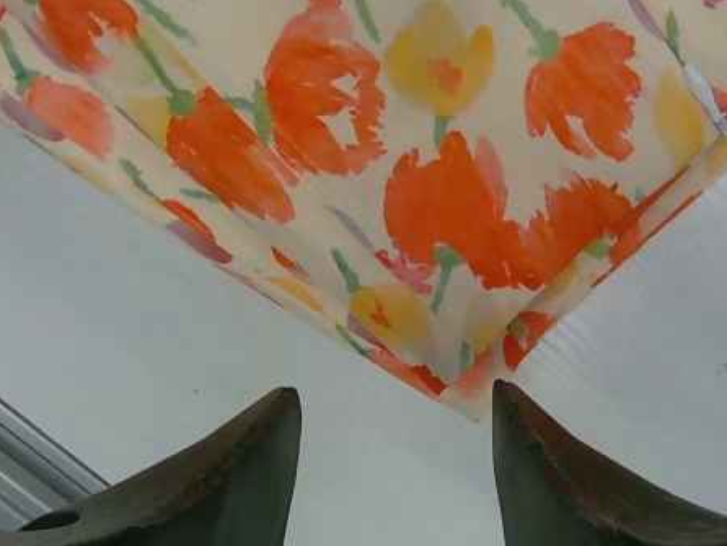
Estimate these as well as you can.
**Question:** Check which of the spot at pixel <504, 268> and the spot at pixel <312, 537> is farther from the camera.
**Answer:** spot at pixel <312, 537>

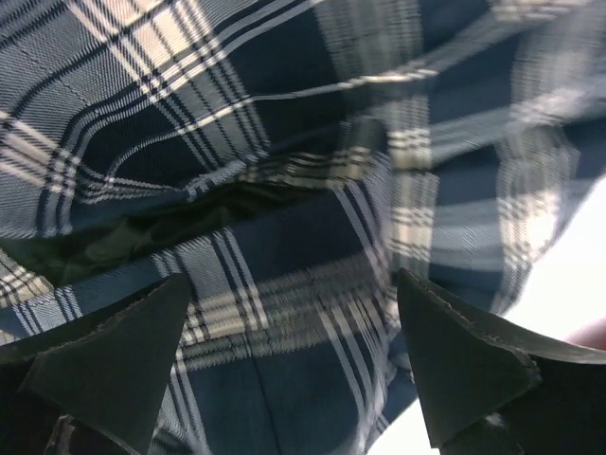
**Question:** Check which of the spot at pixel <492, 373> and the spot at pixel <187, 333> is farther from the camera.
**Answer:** spot at pixel <187, 333>

